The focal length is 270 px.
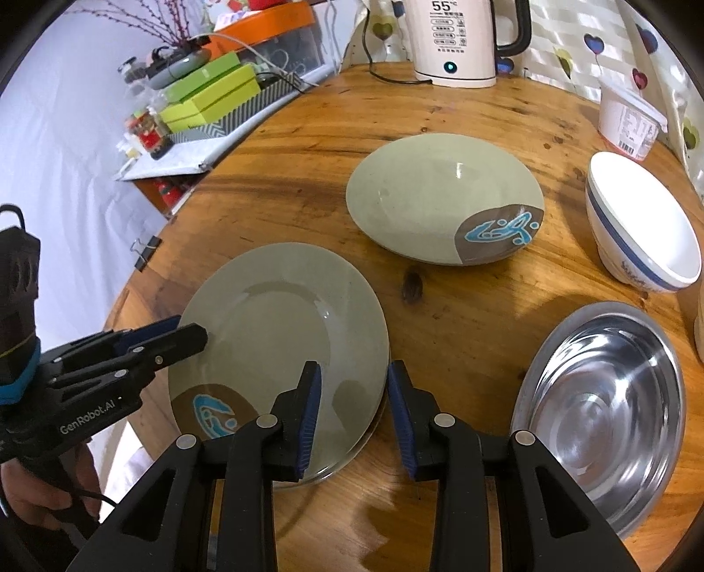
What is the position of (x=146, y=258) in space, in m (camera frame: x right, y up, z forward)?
(-0.260, 0.051, 0.268)

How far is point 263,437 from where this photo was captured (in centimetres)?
6.9

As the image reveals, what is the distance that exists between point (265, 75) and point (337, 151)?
38.9cm

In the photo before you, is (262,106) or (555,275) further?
(262,106)

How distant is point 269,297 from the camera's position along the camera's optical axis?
16.9 centimetres

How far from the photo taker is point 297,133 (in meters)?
0.307

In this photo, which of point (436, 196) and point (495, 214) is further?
point (436, 196)

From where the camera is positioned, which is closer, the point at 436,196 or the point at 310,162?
the point at 436,196

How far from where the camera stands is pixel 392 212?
0.184 m

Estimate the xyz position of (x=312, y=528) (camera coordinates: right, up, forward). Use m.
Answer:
(-0.022, -0.129, 0.110)

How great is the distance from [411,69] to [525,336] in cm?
52.9

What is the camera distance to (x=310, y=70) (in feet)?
1.663

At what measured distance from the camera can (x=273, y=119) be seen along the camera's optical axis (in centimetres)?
36.0

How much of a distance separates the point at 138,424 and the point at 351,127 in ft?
1.275

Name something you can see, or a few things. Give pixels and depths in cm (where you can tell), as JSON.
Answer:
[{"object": "blue-striped white bowl", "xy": [647, 229]}, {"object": "grey-green plate", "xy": [281, 317], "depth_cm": 16.2}, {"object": "deeper grey-green dish", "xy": [431, 193], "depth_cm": 18.8}, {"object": "steel bowl", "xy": [606, 414]}]

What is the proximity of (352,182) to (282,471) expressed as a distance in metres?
0.195

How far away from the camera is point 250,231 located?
0.230m

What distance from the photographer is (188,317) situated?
16.4 cm
